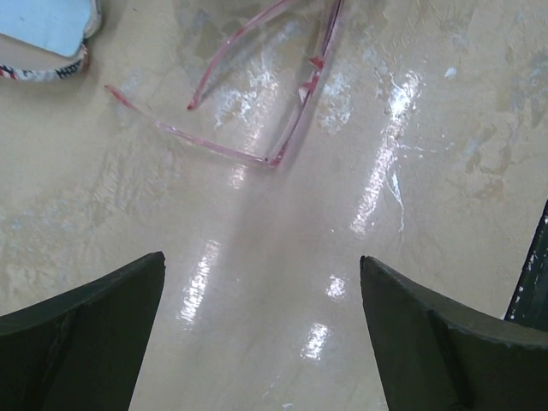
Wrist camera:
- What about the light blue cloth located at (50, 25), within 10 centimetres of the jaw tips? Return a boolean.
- false
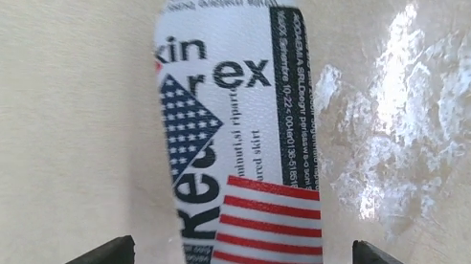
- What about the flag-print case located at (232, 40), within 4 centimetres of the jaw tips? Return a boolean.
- false
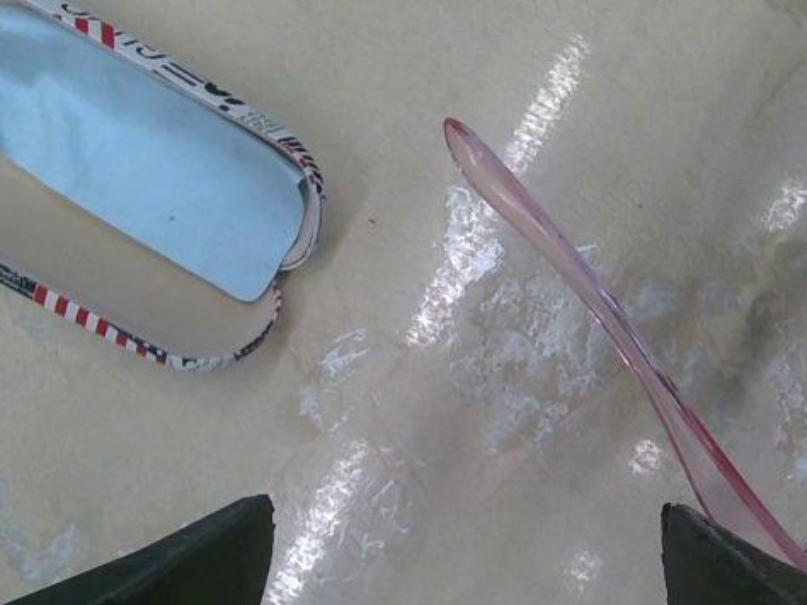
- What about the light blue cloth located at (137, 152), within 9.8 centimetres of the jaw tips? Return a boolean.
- false
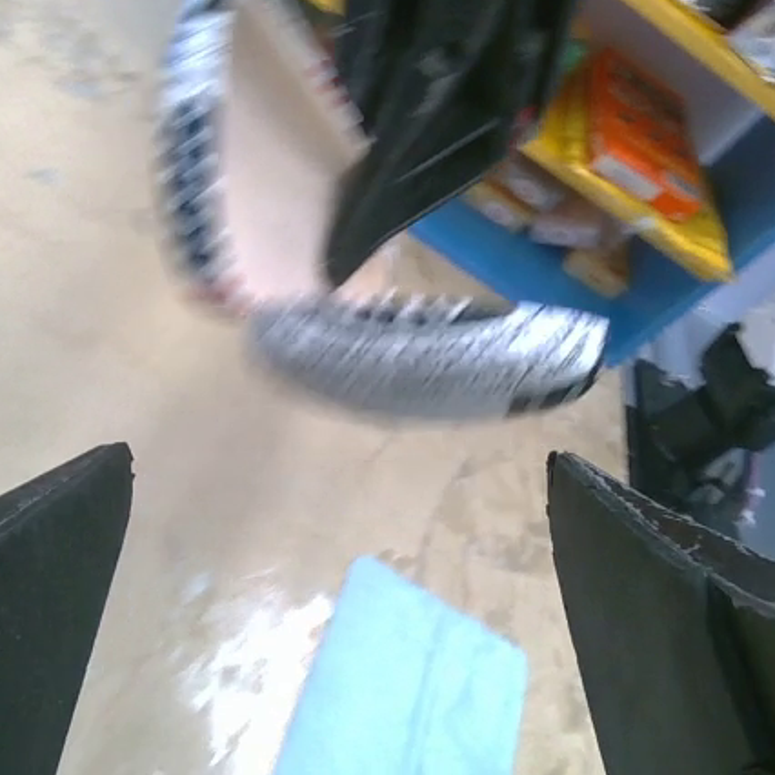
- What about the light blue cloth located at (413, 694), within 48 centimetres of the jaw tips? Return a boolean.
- true
